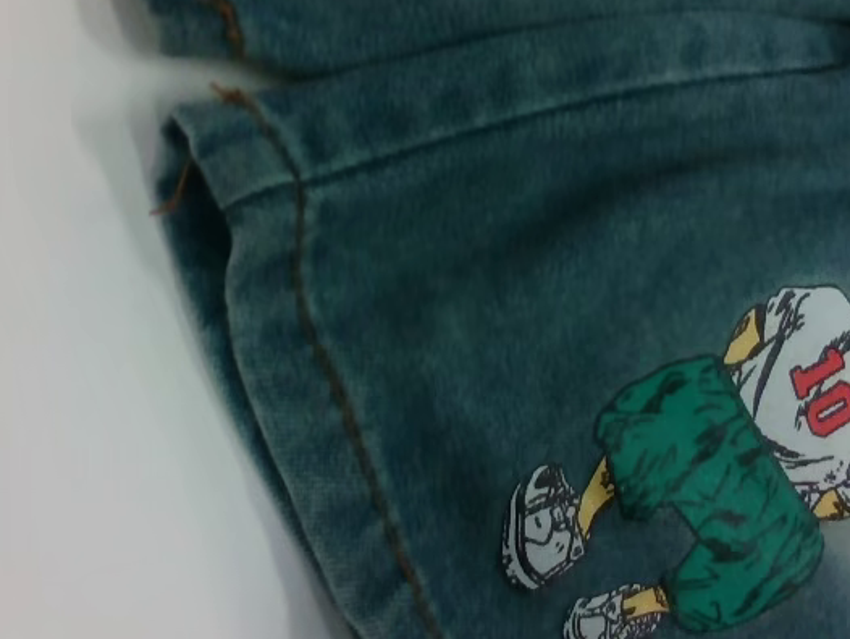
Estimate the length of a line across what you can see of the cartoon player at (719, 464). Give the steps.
True size ≈ 5.5 cm
Endpoints: (661, 369), (796, 588)
Size in the image = √((796 − 661)² + (588 − 369)²) = 257 px
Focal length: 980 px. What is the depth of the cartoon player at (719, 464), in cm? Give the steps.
Distance = focal length × true size ÷ size in the image = 980 × 5.5 ÷ 257 = 21.0 cm
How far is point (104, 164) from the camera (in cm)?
16.9
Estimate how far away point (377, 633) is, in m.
0.18
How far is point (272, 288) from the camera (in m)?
0.18
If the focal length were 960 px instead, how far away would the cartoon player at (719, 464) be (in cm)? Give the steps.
Distance = focal length × true size ÷ size in the image = 960 × 5.5 ÷ 257 = 20.5 cm
